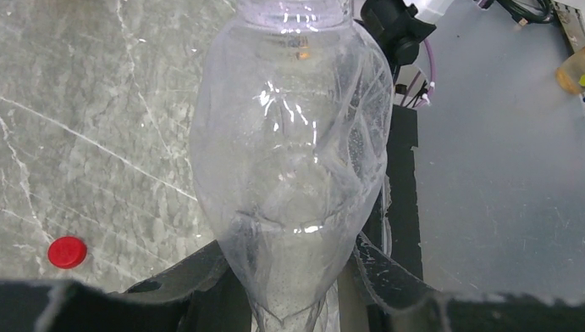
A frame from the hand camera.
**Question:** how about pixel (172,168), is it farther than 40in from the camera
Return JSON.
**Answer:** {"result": false}

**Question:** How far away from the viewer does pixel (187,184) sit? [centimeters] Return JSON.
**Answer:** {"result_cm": 44.2}

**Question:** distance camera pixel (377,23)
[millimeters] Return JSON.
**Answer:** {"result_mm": 450}

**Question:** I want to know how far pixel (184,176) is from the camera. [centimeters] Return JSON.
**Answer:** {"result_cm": 44.5}

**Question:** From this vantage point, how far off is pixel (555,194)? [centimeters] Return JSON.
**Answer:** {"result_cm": 57.2}

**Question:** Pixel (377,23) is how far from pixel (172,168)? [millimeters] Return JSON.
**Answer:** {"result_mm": 306}

